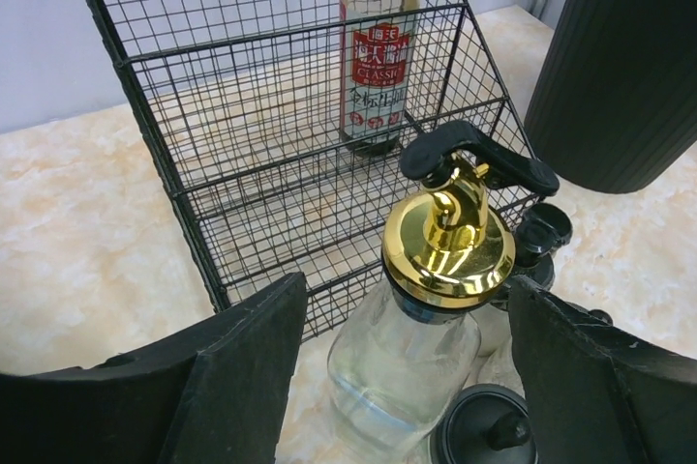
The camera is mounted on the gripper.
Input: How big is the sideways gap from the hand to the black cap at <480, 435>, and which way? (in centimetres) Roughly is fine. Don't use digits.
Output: Right: four centimetres.
